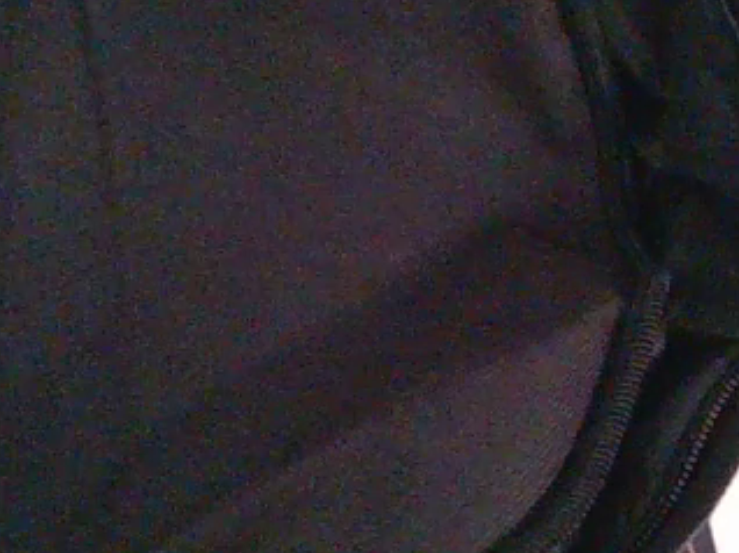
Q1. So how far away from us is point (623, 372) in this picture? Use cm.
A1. 19.0

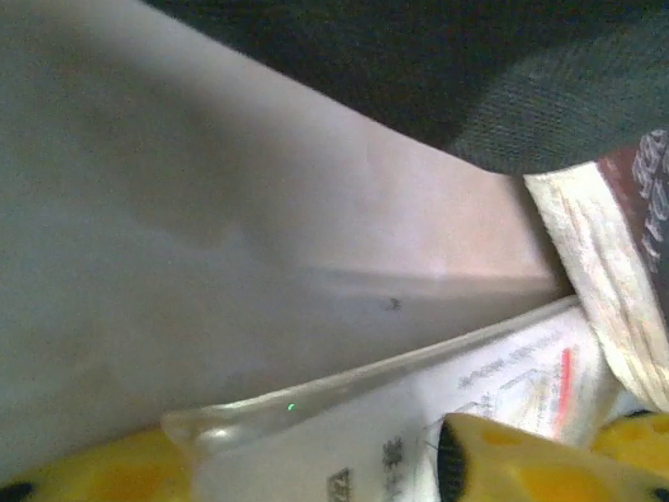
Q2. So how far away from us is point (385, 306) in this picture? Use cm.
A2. 11.4

